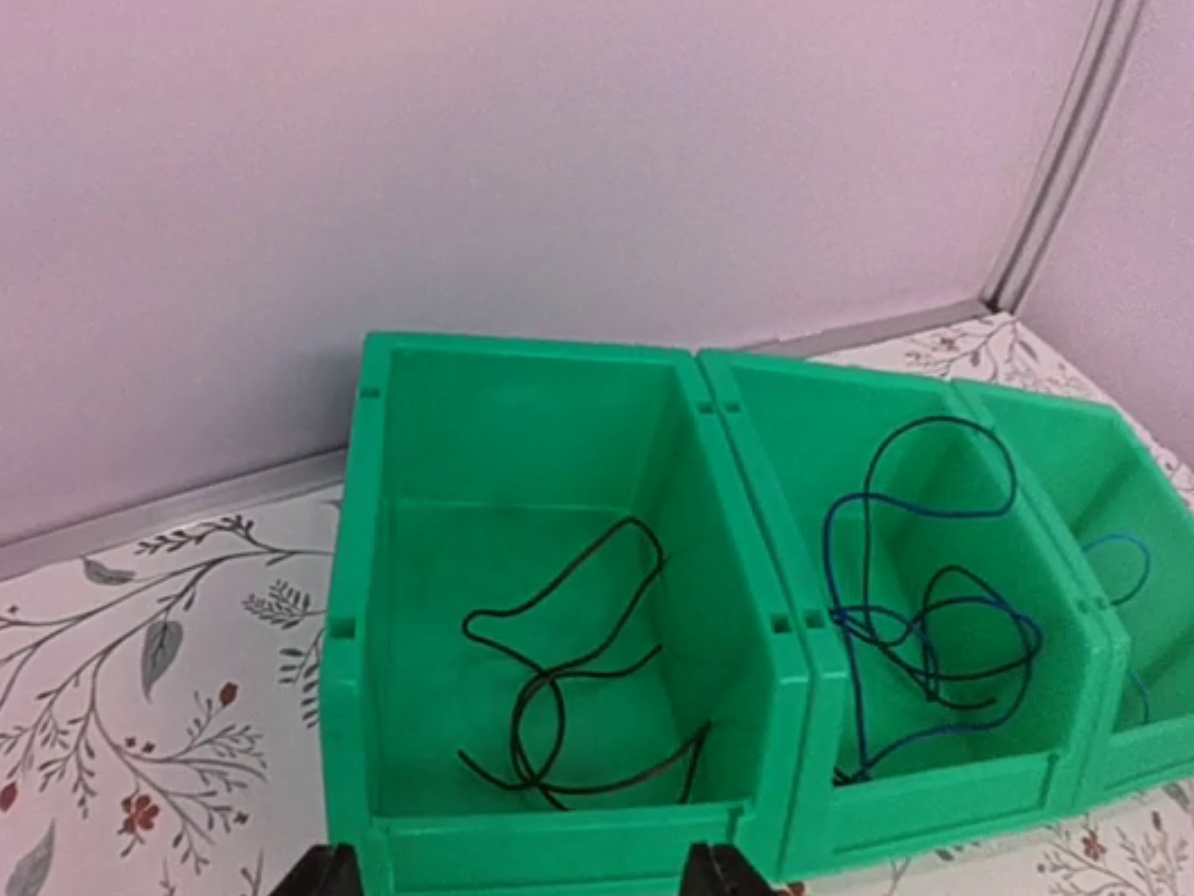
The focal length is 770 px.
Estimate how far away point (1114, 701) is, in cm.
20.0
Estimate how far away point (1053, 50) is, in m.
0.407
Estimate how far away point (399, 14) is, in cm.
22.9
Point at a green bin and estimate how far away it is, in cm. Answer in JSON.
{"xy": [499, 451], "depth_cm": 29.5}
